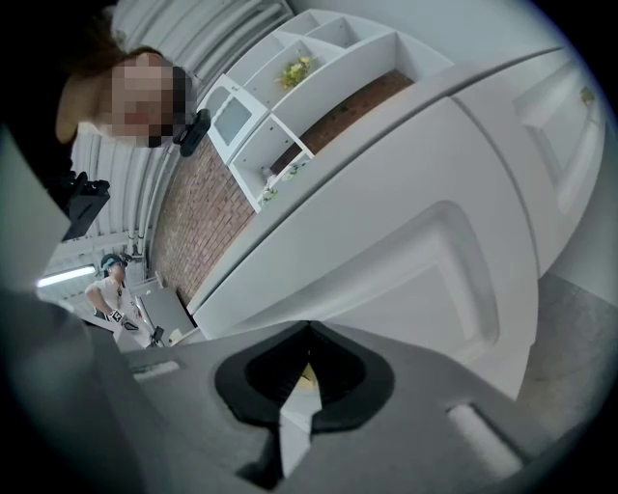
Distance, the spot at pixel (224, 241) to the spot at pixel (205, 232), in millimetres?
290 millimetres
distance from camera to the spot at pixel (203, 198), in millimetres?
1102 millimetres
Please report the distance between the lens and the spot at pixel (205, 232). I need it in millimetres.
1158 millimetres
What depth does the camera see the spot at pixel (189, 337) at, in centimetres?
52.2 centimetres
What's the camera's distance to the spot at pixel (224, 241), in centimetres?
107.8 centimetres
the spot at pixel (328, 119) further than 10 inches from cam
Yes
